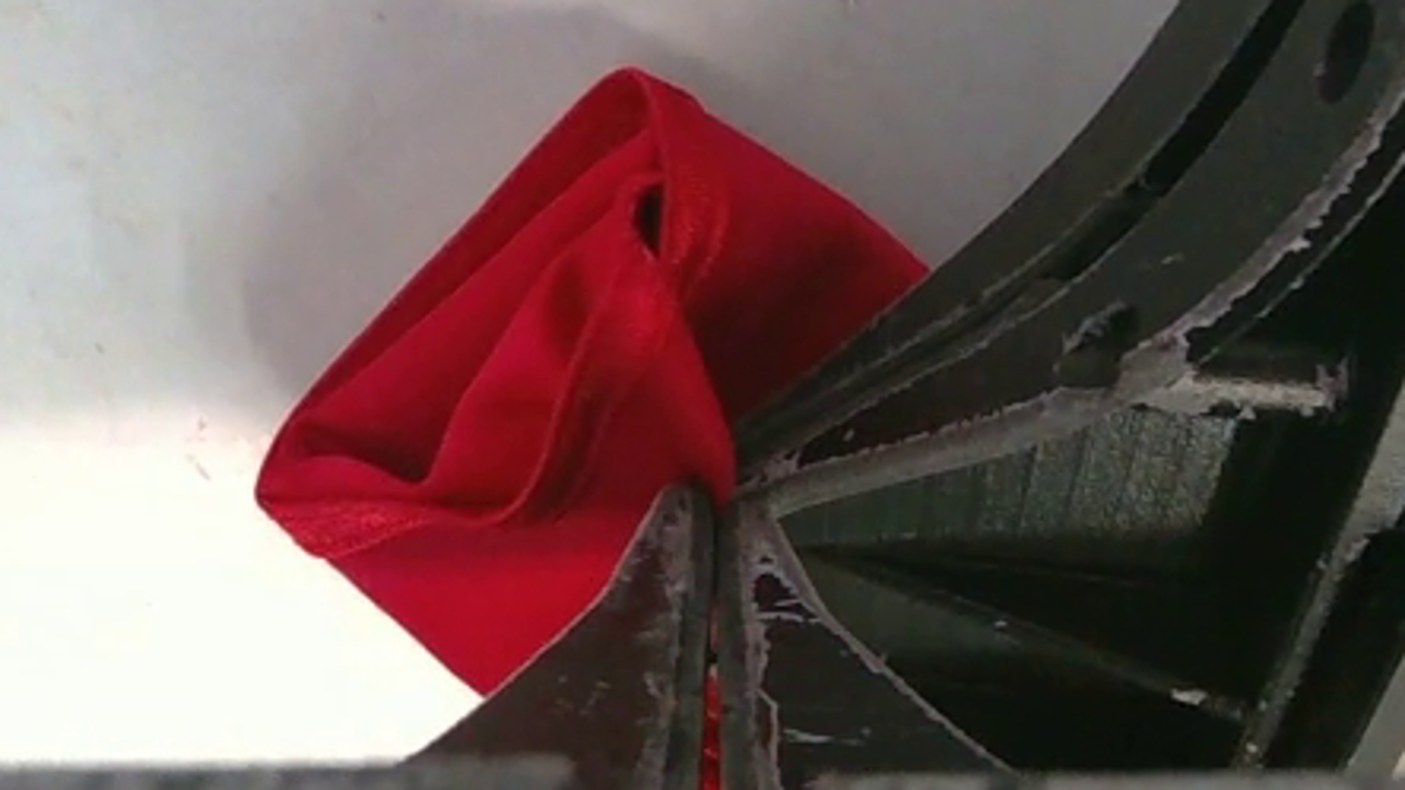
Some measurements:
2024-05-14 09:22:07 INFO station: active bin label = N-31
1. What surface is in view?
a plain white surface
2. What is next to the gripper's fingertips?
cloth
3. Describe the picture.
A folded red cloth lies on a white surface, with worn black gripper fingers closed at its edge.
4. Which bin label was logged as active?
N-31
